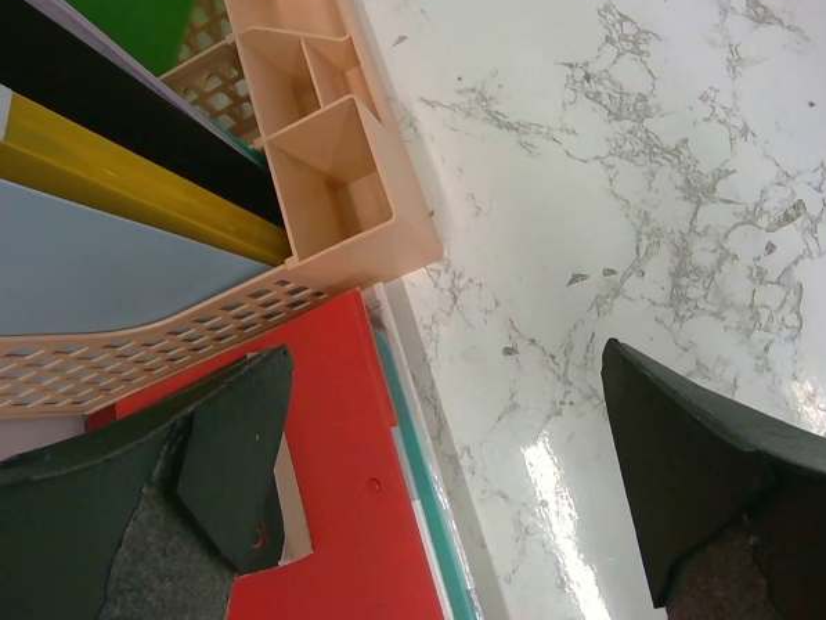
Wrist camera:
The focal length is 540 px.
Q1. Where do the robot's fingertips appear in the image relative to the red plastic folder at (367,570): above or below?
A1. In the image, the robot's fingertips are above the red plastic folder at (367,570).

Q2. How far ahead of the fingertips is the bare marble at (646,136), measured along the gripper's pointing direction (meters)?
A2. The axial distance from the jaws to the bare marble at (646,136) is 0.216 m.

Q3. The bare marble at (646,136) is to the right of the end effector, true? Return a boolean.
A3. True

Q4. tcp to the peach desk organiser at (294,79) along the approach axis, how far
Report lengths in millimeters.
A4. Ignoring sideways offset, the peach desk organiser at (294,79) is ahead of the fingertips along the approach axis by 286 mm.

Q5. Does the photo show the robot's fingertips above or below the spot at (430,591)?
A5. In the photo, the robot's fingertips are above the spot at (430,591).

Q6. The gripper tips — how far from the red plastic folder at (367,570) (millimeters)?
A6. The red plastic folder at (367,570) is located 217 mm from the end effector's fingertips.

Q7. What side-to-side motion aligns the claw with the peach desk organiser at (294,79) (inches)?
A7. Measured left/right from the fingertips, the peach desk organiser at (294,79) sits 4.4 in to the left.

